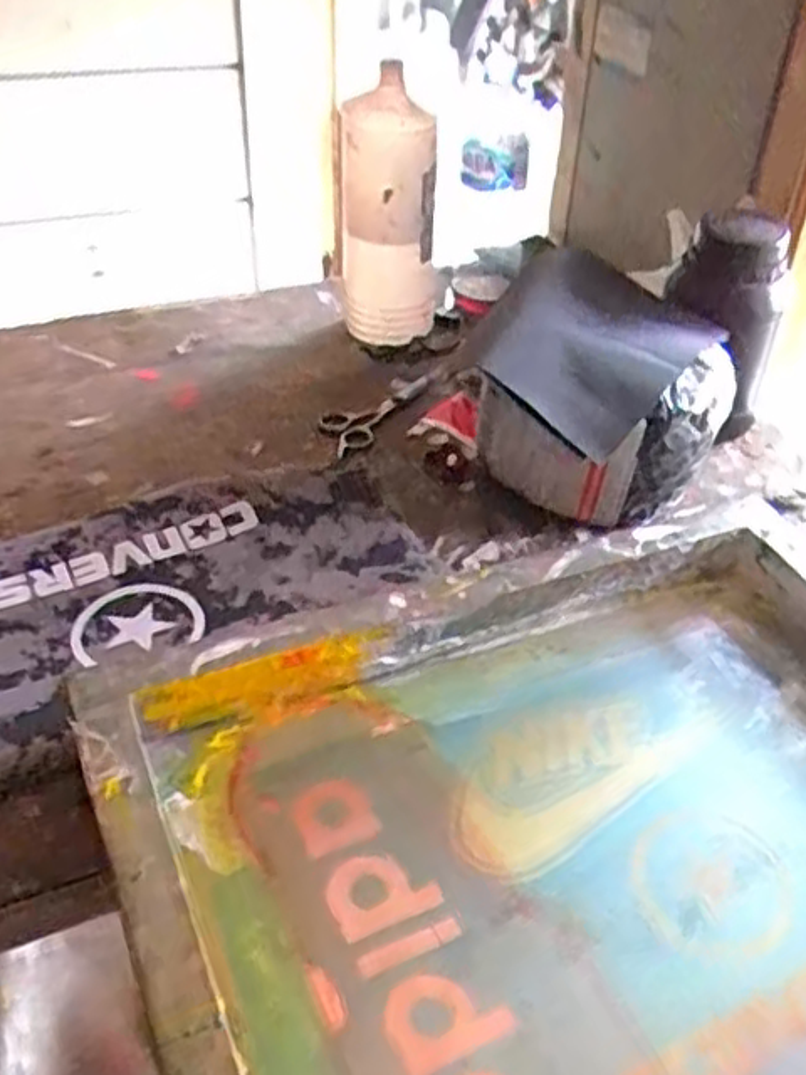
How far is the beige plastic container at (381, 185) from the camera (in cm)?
85.8
